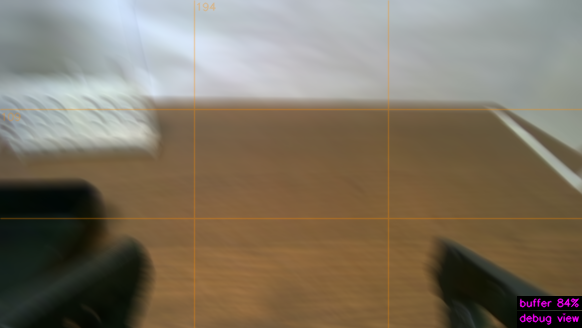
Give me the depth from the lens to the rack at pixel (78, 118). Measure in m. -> 0.396
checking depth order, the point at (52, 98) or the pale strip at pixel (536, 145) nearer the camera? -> point at (52, 98)
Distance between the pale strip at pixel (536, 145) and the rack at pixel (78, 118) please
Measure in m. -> 0.748
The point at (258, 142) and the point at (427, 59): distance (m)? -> 0.396
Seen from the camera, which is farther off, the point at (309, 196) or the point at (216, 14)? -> point at (216, 14)
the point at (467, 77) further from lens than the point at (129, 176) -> yes
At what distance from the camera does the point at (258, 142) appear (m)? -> 0.482
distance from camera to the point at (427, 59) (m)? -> 0.603
